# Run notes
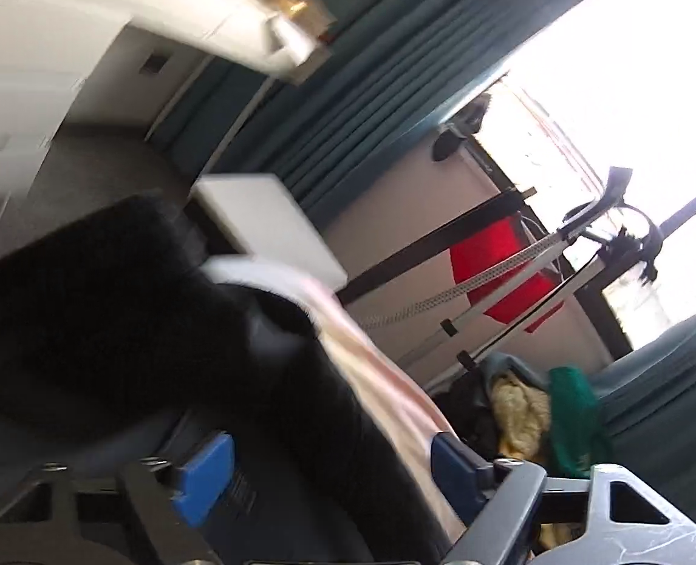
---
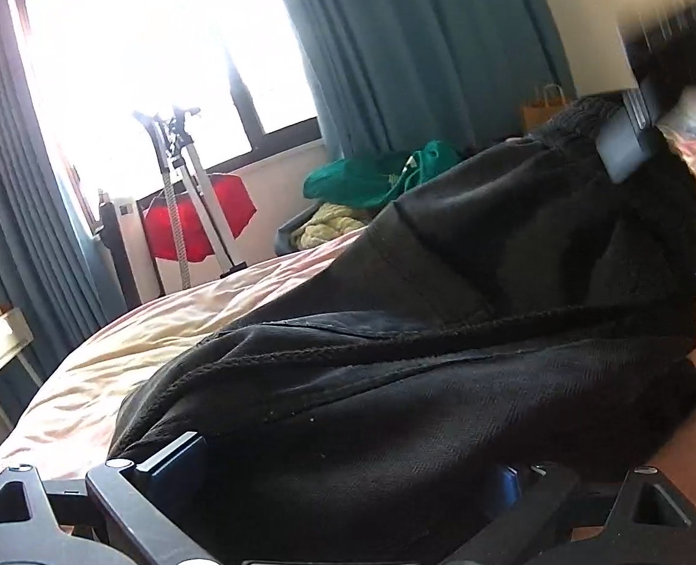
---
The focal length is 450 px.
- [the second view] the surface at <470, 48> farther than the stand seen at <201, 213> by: 0.4 m
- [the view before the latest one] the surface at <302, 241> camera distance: 1.2 m
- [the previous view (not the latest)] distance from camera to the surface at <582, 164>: 1.6 m
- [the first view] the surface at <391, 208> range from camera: 1.8 m
